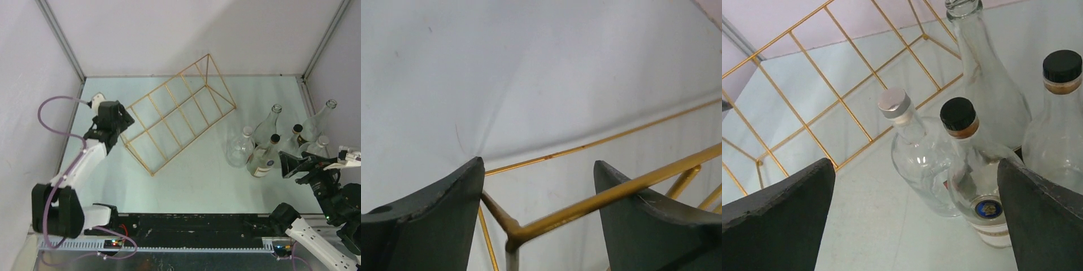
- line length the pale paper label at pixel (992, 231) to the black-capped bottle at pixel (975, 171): 100 mm
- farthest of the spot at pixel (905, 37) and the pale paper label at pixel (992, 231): the spot at pixel (905, 37)
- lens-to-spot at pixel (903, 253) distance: 466 mm
